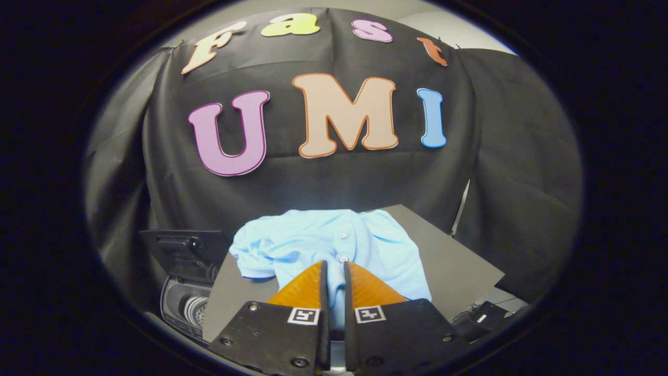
I want to know how far the spot at pixel (x=286, y=74) is from the camera.
Options: 1.007 m | 0.217 m | 0.362 m | 0.604 m
Answer:
0.362 m
How far from the camera would you say the spot at pixel (x=437, y=269) is?
Options: 0.693 m | 1.327 m | 0.362 m | 0.189 m
Answer:
0.189 m
Which sits closer to the camera, the spot at pixel (x=317, y=277) or the spot at pixel (x=216, y=140), in this frame?
Options: the spot at pixel (x=216, y=140) | the spot at pixel (x=317, y=277)
Answer:
the spot at pixel (x=317, y=277)
which one closer to camera, the spot at pixel (x=378, y=93) or the spot at pixel (x=376, y=196)?
Options: the spot at pixel (x=376, y=196) | the spot at pixel (x=378, y=93)
Answer:
the spot at pixel (x=378, y=93)
Depth estimate for the spot at pixel (x=192, y=216), please.
Options: 0.687 m | 0.479 m
Answer:
0.479 m
